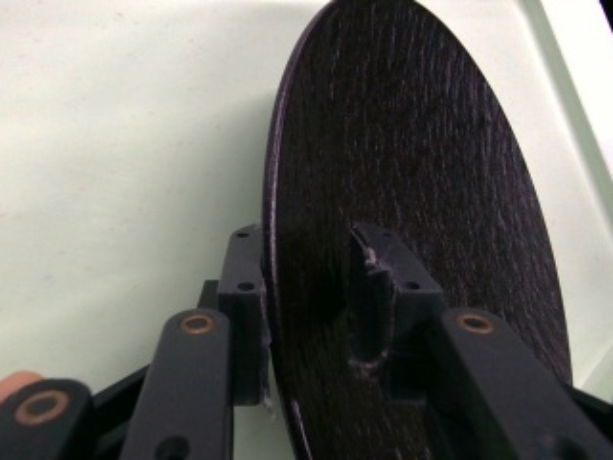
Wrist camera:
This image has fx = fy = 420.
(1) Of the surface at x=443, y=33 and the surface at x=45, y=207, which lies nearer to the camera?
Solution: the surface at x=45, y=207
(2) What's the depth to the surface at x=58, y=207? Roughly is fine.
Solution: 0.11 metres
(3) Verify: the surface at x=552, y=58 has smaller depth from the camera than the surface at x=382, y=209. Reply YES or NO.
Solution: NO
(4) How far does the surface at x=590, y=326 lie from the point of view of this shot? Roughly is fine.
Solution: 0.28 metres
